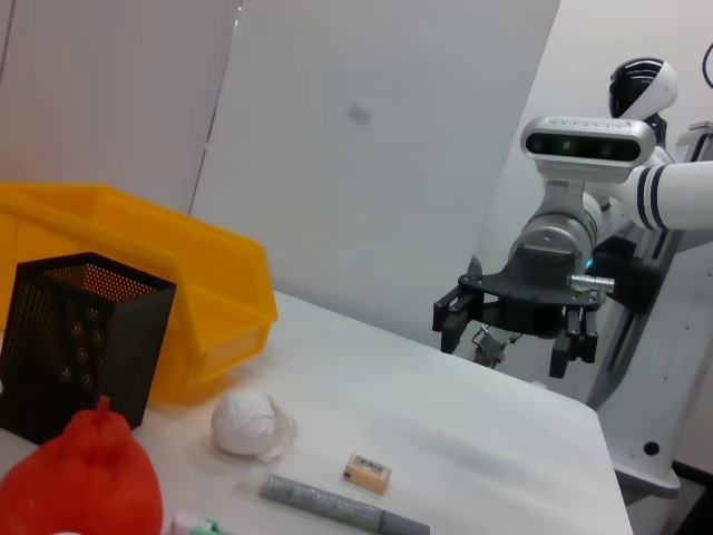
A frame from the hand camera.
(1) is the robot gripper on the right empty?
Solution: Yes, nothing in its jaws
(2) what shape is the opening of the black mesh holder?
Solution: Roughly square
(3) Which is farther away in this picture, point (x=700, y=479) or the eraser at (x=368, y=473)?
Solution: Point (x=700, y=479) is further.
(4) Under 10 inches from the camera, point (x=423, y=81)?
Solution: no
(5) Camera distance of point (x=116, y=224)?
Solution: Somewhere near 25.8 inches.
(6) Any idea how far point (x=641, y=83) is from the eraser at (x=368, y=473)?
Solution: They're about 71.3 inches apart.
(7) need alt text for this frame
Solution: A robot arm with a black gripper reaches over a white table holding a yellow bin, a black mesh holder and a few small items.
